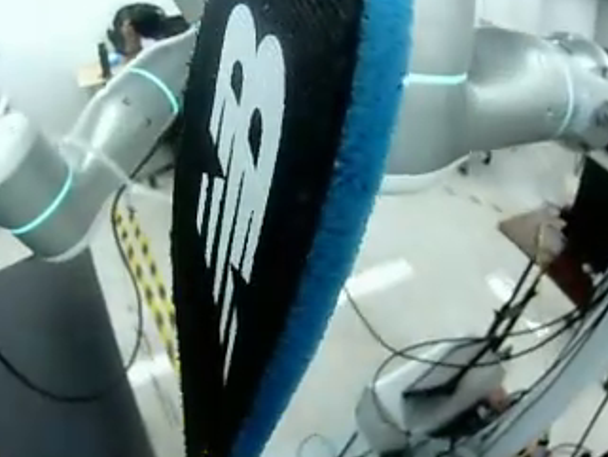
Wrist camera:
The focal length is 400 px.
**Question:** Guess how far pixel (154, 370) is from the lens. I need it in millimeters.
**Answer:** Approx. 1403 millimeters.

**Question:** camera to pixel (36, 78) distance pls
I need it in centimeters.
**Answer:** Approx. 223.4 centimeters.

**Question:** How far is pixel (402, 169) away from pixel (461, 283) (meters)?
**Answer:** Approx. 1.801 meters.

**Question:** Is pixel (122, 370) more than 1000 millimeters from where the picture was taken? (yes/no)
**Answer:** No.

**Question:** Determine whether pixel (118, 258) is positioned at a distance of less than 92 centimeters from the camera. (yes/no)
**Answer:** No.

